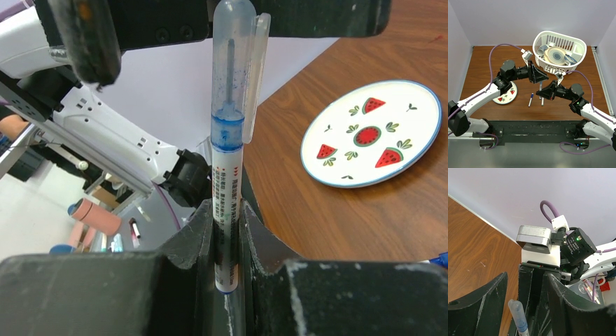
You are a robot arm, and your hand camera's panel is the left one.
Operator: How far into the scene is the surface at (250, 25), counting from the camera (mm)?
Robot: Approximately 71 millimeters
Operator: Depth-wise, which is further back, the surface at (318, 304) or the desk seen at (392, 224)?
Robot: The desk seen at (392, 224)
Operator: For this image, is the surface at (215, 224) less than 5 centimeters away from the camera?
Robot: Nope
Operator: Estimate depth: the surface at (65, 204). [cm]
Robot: Approximately 271.5 centimeters
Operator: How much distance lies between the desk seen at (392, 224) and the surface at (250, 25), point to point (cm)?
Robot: Approximately 34.1 centimeters
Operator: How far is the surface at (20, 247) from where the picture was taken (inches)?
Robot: Approximately 87.3 inches
